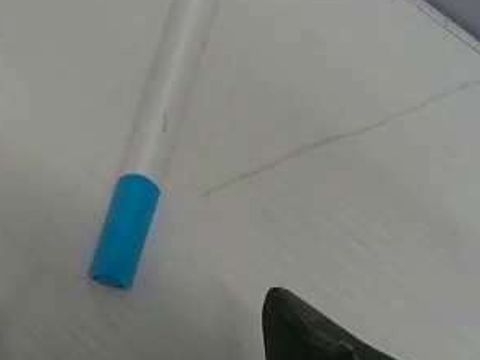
**Can you estimate how long the blue cap at (x=125, y=231) is?**
32 mm

**How wide must the gripper open to fit around the blue cap at (x=125, y=231)?**
13 mm

**Depth estimate for the blue cap at (x=125, y=231), please.**
175 mm

